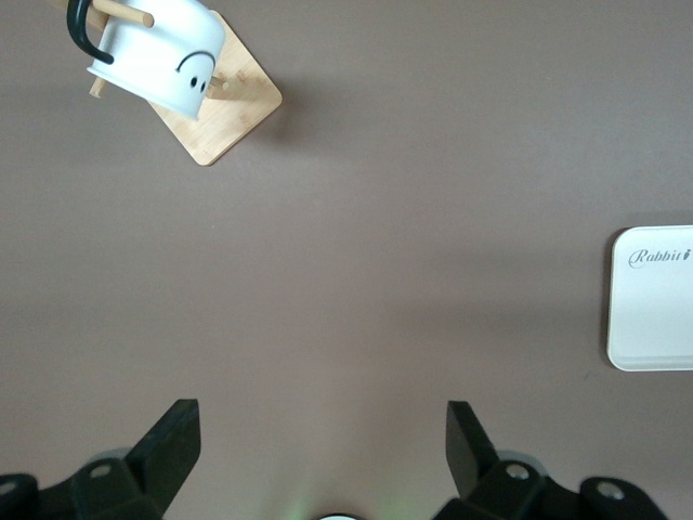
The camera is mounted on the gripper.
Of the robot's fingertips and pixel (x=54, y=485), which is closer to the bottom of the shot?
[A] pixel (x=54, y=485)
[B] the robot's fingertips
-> A
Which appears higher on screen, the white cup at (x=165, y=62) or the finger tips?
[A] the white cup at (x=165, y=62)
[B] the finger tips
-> A
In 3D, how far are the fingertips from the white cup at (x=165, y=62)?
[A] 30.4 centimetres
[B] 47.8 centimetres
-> A
